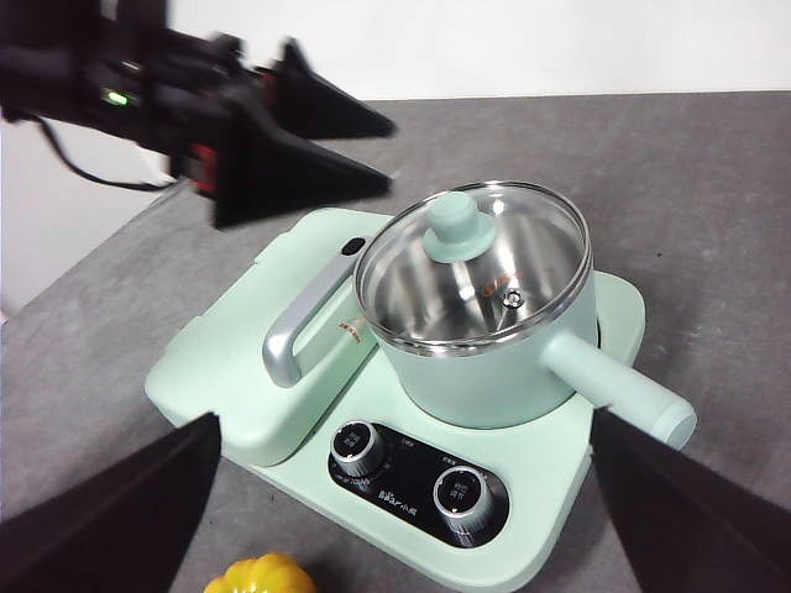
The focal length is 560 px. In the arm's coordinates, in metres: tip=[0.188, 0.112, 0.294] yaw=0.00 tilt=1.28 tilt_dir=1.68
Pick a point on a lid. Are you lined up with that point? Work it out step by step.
Lid: at (478, 264)
Where the gripper would land if lowered straight down: below the picture
Error right in the picture ≈ 0.009 m
Error up in the picture ≈ 0.209 m
Picture right, in the arm's axes = (cos(yaw), sin(yaw)) = (cos(0.00), sin(0.00)) = (1.000, 0.000)
Picture up, in the arm's axes = (-sin(yaw), cos(yaw)) = (0.000, 1.000)
Move = error right * picture right + error up * picture up = 0.009 * (1.000, 0.000) + 0.209 * (0.000, 1.000) = (0.009, 0.209) m
Goal = tip + move = (0.188, 0.112) + (0.009, 0.209) = (0.197, 0.321) m
Distance to move = sqrt(0.009^2 + 0.209^2) = 0.209 m
Lined up (within 0.02 m)? 0.209 >= 0.02, so no
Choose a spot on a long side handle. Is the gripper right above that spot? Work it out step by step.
Long side handle: at (606, 382)
Where the gripper would land if lowered straight down: below the picture
Error right in the picture ≈ 0.061 m
Error up in the picture ≈ 0.127 m
Picture right, in the arm's axes = (cos(yaw), sin(yaw)) = (cos(0.00), sin(0.00)) = (1.000, 0.000)
Picture up, in the arm's axes = (-sin(yaw), cos(yaw)) = (0.000, 1.000)
Move = error right * picture right + error up * picture up = 0.061 * (1.000, 0.000) + 0.127 * (0.000, 1.000) = (0.061, 0.127) m
Goal = tip + move = (0.188, 0.112) + (0.061, 0.127) = (0.249, 0.239) m
Distance to move = sqrt(0.061^2 + 0.127^2) = 0.141 m
Lined up (within 0.02 m)? 0.141 >= 0.02, so no
